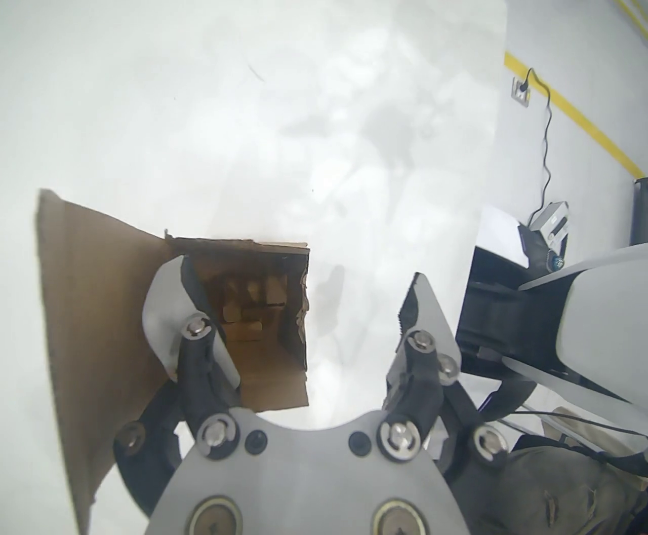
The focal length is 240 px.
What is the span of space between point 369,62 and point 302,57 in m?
0.076

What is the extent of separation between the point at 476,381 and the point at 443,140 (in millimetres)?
575

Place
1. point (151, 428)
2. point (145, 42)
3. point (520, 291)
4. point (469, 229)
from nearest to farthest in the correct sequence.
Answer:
point (151, 428) < point (145, 42) < point (469, 229) < point (520, 291)

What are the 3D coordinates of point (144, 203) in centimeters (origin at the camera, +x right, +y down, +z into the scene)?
(-14.0, -5.8, 19.9)

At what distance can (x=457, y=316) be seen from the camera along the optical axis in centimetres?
29.1

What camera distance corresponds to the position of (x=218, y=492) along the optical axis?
48 mm

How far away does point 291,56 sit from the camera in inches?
9.11

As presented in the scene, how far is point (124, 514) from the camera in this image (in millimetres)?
184

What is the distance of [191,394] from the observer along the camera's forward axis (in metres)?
0.068

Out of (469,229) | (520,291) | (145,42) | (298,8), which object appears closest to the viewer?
(145,42)

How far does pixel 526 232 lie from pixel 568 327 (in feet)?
1.547

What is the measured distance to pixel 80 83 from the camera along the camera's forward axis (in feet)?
0.602

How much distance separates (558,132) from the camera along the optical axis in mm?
1166

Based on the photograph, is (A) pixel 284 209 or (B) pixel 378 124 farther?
(B) pixel 378 124

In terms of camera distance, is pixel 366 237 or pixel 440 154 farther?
pixel 440 154

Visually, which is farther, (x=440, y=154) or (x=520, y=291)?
(x=520, y=291)

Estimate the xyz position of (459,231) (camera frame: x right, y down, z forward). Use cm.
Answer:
(18.3, -4.9, 29.1)

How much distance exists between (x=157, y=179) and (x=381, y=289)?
237 millimetres

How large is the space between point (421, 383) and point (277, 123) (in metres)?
0.245

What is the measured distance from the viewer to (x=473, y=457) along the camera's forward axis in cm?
5.9

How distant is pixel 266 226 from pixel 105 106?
0.168m

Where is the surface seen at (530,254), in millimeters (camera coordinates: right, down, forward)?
(605, -47, 634)

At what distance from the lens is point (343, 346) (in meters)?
0.247
